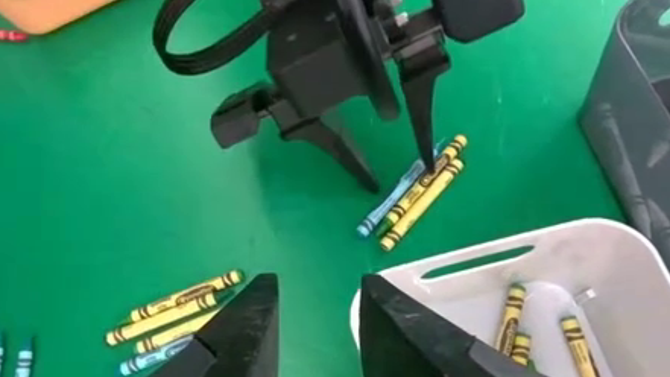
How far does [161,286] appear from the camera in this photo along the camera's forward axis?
0.324 metres

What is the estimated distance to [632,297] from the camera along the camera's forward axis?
0.245 meters

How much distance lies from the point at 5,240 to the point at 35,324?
0.250 feet

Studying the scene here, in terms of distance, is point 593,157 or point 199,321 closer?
point 199,321

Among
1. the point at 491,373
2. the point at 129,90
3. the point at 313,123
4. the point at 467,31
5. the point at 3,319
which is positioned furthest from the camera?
the point at 129,90

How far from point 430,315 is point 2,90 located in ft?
1.536

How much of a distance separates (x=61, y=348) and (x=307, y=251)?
0.593ft

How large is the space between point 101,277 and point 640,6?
0.367 m

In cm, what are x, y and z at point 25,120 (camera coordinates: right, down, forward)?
(-26.5, -5.8, 39.7)

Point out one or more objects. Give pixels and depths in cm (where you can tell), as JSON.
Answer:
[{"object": "grey tray", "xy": [649, 131], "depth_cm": 27.5}, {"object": "white tray", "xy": [467, 286], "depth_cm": 28.0}, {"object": "white bin", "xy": [512, 259]}]

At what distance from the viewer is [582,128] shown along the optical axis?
1.134 feet

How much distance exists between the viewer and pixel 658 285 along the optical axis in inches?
8.89

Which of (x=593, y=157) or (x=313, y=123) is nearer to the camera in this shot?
(x=313, y=123)

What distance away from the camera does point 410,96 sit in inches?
11.45

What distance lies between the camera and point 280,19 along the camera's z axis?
0.261m

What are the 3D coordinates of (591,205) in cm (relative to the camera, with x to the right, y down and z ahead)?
(15.8, 1.1, 32.3)

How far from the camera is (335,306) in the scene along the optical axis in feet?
1.013

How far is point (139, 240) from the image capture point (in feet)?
1.118
